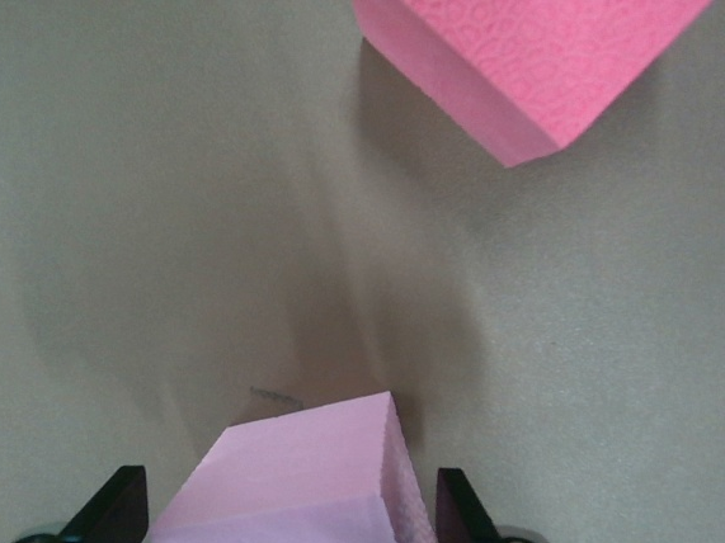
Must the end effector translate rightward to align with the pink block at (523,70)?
Yes
